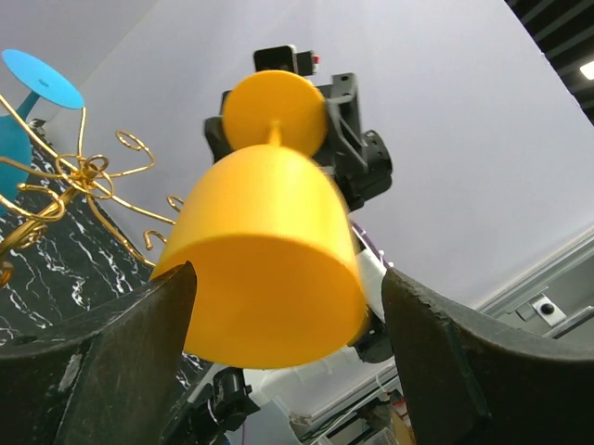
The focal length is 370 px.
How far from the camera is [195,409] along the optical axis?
0.65 m

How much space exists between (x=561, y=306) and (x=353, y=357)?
505 mm

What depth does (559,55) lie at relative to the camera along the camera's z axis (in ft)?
8.65

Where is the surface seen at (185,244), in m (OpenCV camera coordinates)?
(-0.037, 0.007, 0.127)

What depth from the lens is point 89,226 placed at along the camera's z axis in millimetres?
799

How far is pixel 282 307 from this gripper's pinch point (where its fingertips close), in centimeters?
1.6

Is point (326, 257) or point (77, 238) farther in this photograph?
point (77, 238)

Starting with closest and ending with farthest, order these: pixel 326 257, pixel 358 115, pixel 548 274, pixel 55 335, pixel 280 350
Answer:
pixel 55 335, pixel 326 257, pixel 280 350, pixel 358 115, pixel 548 274

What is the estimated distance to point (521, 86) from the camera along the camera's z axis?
0.73 m

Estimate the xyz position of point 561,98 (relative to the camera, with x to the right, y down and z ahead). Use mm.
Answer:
(550, -255, 727)

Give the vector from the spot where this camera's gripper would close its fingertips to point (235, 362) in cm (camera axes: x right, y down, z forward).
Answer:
(-2.2, 4.0, 0.7)

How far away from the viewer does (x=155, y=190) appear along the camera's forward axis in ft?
2.98

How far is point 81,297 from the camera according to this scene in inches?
25.67

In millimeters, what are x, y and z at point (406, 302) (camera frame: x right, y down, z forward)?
(36, 24, 112)

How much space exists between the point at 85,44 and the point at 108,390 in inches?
38.16

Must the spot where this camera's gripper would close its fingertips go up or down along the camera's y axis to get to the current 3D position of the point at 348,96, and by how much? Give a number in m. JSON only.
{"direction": "up", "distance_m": 0.123}

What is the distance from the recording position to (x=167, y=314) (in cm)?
11.5

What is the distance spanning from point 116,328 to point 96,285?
0.71 metres

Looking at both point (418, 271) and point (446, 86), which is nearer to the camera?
point (446, 86)

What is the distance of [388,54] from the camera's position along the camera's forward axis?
757 millimetres

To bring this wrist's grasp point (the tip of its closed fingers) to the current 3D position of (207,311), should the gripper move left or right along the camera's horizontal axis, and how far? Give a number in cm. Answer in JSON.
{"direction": "left", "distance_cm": 3.1}

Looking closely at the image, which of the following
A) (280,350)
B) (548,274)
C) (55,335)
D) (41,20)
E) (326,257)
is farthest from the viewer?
(548,274)

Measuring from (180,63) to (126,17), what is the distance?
15.9cm

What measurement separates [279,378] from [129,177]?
627mm

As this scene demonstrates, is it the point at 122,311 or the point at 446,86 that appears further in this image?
the point at 446,86

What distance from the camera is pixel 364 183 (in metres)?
0.40

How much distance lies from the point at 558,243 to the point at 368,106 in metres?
0.51
